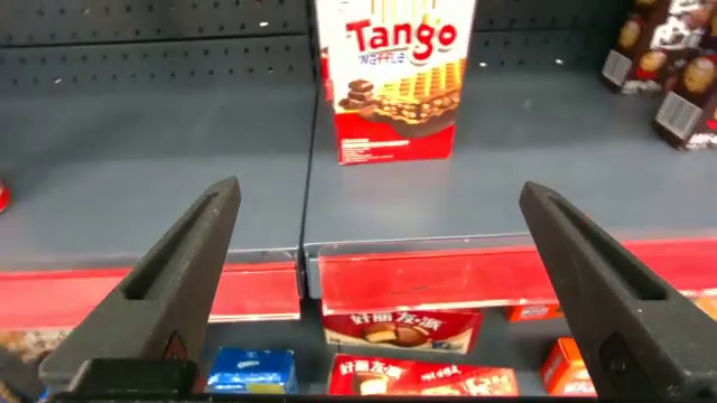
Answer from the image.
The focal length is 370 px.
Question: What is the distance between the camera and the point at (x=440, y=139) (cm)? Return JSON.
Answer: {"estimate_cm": 32.0}

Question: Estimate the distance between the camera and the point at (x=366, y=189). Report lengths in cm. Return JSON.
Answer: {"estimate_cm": 30.2}

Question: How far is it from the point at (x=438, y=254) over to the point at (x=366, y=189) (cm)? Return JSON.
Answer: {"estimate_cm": 8.4}

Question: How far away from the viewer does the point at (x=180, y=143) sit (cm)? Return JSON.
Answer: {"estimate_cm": 36.3}

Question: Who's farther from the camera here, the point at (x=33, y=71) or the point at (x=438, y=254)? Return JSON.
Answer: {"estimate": "point at (x=33, y=71)"}

